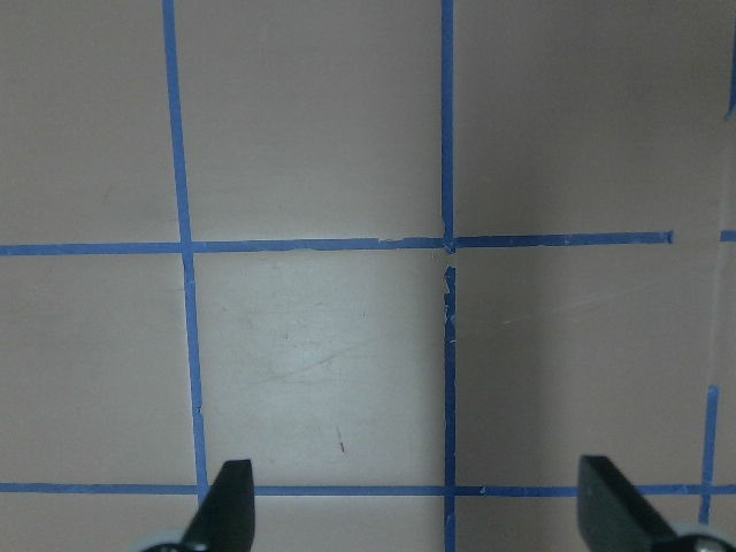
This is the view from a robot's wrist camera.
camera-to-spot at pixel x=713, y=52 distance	443 mm
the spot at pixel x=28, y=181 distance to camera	486 mm
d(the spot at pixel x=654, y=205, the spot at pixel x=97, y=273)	506 mm
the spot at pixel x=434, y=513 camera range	514 mm
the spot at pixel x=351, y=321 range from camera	491 mm
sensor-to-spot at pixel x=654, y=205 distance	463 mm
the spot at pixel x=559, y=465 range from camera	501 mm
